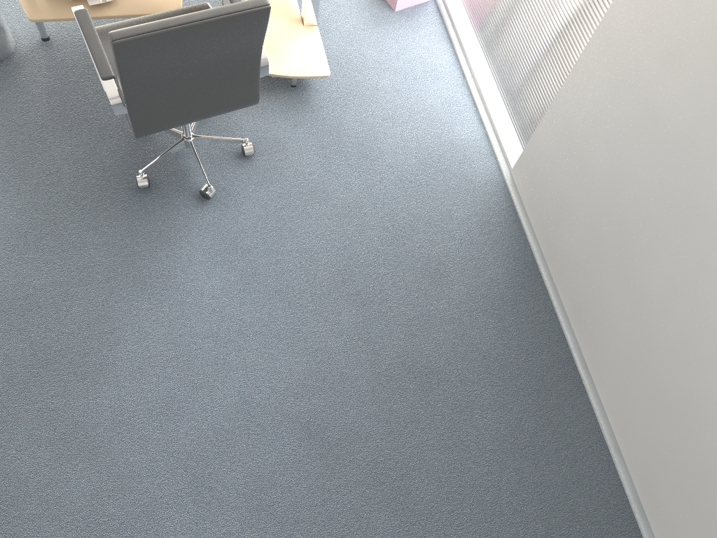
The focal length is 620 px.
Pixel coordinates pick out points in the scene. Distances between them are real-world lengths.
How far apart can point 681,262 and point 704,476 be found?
2.33 feet

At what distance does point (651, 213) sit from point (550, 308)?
2.48 ft

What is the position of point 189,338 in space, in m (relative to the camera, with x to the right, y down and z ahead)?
(-0.67, 0.28, 2.48)

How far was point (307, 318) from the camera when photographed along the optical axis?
258cm

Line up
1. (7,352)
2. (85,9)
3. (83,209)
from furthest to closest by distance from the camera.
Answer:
(83,209) → (7,352) → (85,9)

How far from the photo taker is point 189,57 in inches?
78.6

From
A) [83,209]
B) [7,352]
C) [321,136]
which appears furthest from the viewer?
[321,136]

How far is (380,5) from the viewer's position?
11.4ft

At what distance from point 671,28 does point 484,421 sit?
1.54 meters

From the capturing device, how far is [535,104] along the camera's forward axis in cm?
286

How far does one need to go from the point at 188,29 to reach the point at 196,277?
1076mm

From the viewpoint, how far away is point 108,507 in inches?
85.3

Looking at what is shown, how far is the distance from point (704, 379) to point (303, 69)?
2.16 meters

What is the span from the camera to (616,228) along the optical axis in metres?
2.31

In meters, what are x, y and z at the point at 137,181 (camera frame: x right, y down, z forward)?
(-0.96, -0.38, 2.70)

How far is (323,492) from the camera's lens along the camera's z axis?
228cm

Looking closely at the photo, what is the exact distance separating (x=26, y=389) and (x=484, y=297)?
1.87m

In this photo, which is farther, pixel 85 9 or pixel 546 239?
pixel 546 239

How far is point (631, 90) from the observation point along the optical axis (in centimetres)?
212

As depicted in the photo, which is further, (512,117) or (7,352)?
(512,117)

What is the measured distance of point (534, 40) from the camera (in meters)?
2.79

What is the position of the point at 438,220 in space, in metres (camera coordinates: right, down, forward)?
(0.37, -0.23, 2.89)

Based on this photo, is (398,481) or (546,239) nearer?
(398,481)
